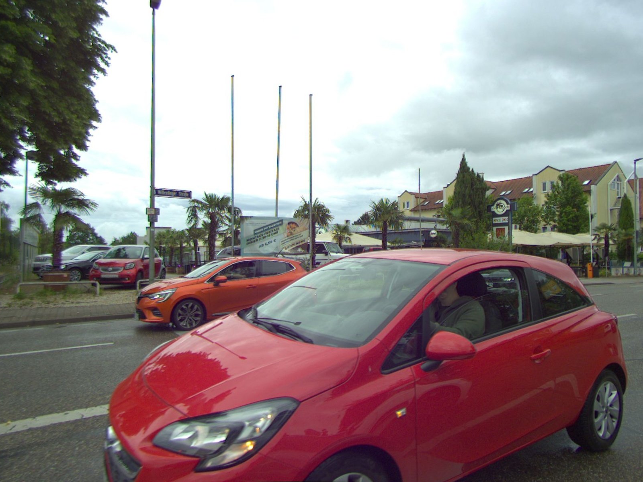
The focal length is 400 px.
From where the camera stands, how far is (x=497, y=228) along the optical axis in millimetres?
23296

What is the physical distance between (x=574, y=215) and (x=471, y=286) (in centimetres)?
5654

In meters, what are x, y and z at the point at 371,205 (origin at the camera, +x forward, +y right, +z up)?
(18.94, 2.33, 1.63)

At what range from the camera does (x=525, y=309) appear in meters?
2.79

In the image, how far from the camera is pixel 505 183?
67460 mm

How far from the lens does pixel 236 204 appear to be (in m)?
14.5

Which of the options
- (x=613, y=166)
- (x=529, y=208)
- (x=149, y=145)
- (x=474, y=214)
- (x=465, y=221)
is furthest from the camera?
(x=613, y=166)

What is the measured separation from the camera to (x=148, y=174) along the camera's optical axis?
1163 centimetres

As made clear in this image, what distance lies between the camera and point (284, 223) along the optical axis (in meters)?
15.3

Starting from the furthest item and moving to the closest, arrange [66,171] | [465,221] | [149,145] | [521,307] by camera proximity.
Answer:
[465,221], [66,171], [149,145], [521,307]

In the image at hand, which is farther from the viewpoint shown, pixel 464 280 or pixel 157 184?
pixel 157 184

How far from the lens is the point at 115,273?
13.1m

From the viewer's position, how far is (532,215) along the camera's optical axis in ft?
176

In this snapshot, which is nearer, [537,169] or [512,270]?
[512,270]

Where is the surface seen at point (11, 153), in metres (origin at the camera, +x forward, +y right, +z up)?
(16.94, -13.78, 3.73)

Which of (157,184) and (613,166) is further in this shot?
(613,166)

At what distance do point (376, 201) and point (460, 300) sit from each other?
16.4 metres

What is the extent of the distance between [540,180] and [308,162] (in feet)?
189

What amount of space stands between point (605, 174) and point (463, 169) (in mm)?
43970

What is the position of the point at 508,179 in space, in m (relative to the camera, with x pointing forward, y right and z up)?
(68.68, 31.57, 9.98)

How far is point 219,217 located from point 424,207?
67.7 m

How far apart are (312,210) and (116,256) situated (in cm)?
758

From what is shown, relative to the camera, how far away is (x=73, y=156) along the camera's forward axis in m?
15.0
